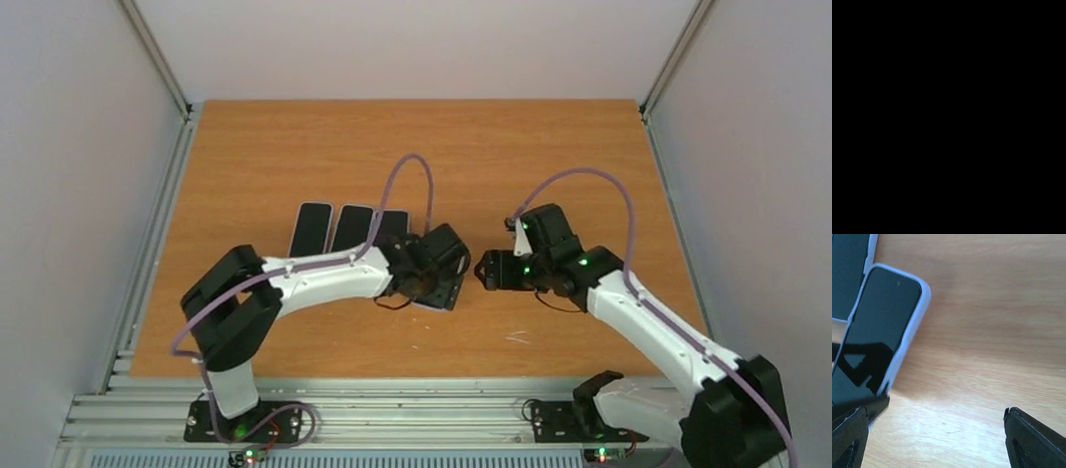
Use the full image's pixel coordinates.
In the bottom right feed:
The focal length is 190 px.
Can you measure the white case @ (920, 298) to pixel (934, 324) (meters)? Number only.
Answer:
0.063
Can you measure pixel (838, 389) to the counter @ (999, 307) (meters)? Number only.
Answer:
0.180
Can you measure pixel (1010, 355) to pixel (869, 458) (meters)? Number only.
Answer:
0.215
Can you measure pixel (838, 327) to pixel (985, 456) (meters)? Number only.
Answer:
0.247
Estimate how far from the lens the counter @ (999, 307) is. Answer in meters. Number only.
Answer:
0.189
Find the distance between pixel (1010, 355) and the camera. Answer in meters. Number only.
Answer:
0.185
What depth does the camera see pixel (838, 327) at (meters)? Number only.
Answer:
0.260
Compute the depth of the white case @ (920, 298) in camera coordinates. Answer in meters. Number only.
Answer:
0.150
